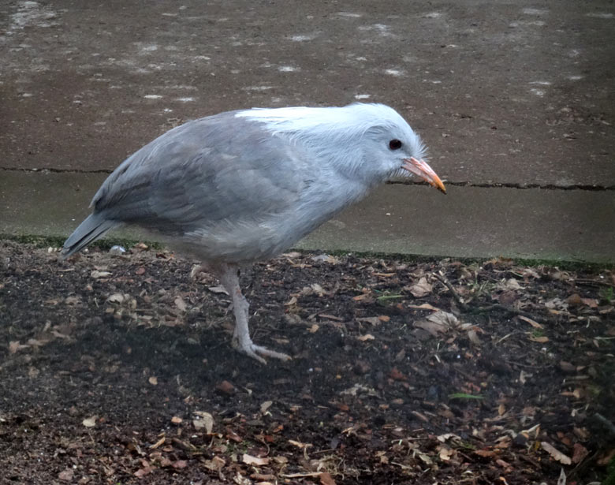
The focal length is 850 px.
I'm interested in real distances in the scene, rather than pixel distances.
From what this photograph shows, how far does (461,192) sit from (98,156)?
7.15ft

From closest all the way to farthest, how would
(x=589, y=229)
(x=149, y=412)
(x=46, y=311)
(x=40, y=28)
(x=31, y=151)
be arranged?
(x=149, y=412), (x=46, y=311), (x=589, y=229), (x=31, y=151), (x=40, y=28)

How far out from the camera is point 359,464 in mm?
2793

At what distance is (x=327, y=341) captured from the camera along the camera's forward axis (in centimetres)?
354

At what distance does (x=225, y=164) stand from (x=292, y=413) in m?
0.95

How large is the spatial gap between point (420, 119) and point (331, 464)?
342 centimetres

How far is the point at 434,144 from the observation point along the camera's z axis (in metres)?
5.39

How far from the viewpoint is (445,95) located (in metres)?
6.18

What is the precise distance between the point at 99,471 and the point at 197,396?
1.78ft

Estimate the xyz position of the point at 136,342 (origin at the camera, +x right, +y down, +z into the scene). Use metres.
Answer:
(-0.69, 0.41, 3.48)

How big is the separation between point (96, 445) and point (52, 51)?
4910mm

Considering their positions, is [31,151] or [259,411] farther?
[31,151]

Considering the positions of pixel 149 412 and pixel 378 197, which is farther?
pixel 378 197

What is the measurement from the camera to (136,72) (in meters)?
6.55

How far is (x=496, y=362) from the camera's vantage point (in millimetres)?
3338

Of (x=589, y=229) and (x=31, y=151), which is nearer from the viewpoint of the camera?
(x=589, y=229)

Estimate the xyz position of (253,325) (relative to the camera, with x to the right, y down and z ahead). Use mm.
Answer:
(-238, 366, 3775)

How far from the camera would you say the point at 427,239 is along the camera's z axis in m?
4.36

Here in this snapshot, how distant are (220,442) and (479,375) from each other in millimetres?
1037

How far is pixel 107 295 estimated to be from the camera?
3854 mm

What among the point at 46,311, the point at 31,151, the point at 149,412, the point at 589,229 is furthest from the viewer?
the point at 31,151

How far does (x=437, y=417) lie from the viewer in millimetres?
3029

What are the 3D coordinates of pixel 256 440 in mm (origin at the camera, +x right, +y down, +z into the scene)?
(-174, 676, 2920)
